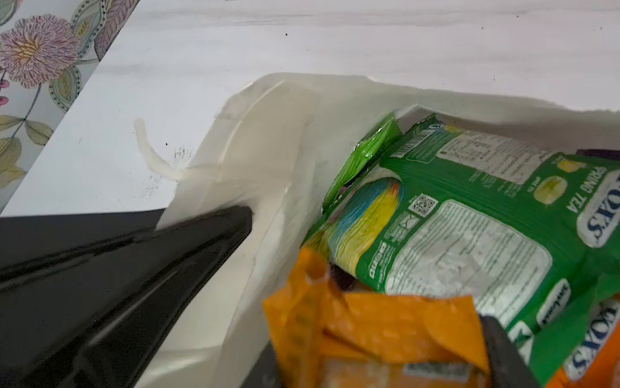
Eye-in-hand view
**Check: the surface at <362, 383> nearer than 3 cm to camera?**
nope

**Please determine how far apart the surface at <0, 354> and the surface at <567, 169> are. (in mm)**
213 mm

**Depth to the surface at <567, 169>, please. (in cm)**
17.9 cm

